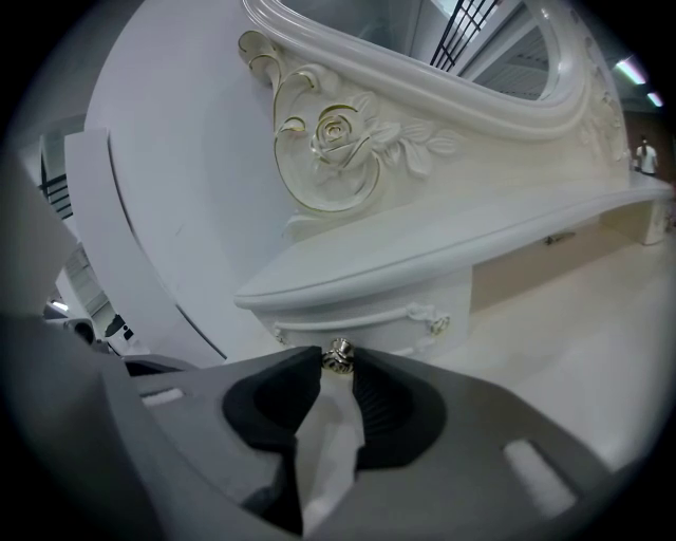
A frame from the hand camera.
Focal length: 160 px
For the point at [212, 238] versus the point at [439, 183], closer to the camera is the point at [439, 183].
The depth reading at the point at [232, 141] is 197 millimetres.
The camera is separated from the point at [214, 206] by 268 millimetres.
